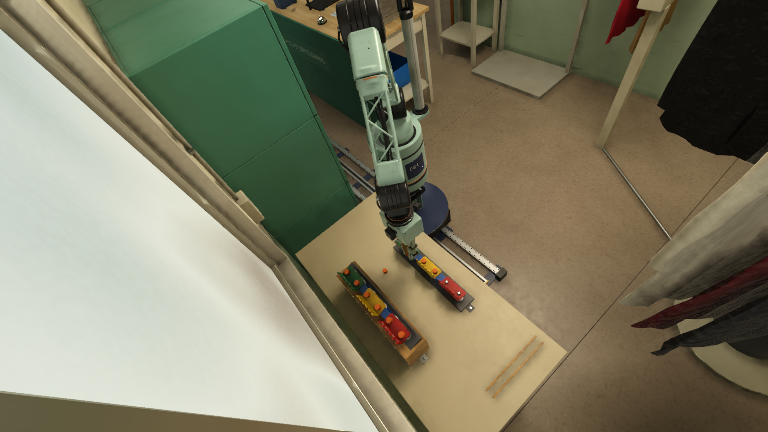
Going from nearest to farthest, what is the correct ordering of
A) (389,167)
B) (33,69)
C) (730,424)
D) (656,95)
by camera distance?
(33,69)
(389,167)
(730,424)
(656,95)

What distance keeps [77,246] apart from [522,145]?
2.823 meters

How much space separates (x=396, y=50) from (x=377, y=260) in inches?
136.34

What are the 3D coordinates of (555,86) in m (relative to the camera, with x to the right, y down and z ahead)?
(1.593, -1.203, 2.965)

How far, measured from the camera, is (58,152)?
385 millimetres

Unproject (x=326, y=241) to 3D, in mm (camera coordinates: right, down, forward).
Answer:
(-261, 116, 1450)

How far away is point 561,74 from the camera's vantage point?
9.812 feet

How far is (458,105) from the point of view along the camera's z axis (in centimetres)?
311.3

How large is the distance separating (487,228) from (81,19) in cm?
222.0

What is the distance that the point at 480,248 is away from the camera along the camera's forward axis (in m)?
2.197

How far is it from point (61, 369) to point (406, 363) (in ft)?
3.338

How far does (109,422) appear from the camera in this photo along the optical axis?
0.539 feet

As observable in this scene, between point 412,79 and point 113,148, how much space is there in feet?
4.231

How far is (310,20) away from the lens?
2.856 meters

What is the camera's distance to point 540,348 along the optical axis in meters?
1.025

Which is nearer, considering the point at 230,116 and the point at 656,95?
the point at 230,116

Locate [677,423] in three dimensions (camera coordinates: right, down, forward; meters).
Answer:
(1.361, 0.962, 1.480)

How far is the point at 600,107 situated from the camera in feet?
8.871

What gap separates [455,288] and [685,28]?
2636 mm

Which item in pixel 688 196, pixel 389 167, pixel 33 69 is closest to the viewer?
pixel 33 69

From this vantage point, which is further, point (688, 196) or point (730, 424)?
point (688, 196)

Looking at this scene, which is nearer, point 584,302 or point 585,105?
point 584,302

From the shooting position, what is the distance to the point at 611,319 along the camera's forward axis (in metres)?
1.781
